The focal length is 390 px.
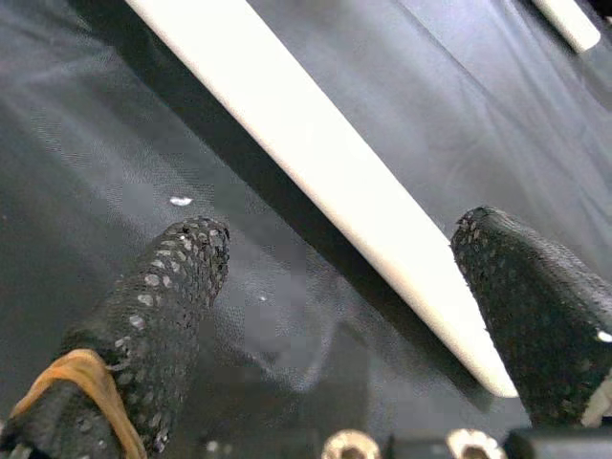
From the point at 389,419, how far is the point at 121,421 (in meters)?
0.127

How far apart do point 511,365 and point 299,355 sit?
91mm

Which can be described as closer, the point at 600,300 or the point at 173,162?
the point at 600,300

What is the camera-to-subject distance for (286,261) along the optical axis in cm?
16.1

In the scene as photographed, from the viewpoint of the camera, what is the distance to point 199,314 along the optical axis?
80mm

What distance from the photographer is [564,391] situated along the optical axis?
6.2 centimetres

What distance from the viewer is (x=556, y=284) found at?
6.5cm

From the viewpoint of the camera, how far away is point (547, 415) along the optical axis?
0.212 ft

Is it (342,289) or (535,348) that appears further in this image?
(342,289)

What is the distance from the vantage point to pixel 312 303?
16.0cm

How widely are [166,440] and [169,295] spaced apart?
2.5 centimetres

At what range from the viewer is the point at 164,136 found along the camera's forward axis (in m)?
0.157

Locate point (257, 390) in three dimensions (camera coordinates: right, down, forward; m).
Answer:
(-0.017, 0.059, 0.137)

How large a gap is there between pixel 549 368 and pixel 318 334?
101mm

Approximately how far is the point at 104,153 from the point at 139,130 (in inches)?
0.66

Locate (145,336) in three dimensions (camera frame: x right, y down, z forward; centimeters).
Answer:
(-2.6, 1.8, 6.1)

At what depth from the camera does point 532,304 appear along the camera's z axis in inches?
2.73

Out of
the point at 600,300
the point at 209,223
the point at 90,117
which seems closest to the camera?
the point at 600,300

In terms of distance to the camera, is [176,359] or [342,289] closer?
[176,359]

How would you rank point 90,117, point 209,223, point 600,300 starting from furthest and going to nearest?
1. point 90,117
2. point 209,223
3. point 600,300

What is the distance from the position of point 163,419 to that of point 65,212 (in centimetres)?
9.5

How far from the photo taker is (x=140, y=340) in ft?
0.197

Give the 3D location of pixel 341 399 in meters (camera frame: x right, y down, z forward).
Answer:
(0.014, 0.068, 0.152)
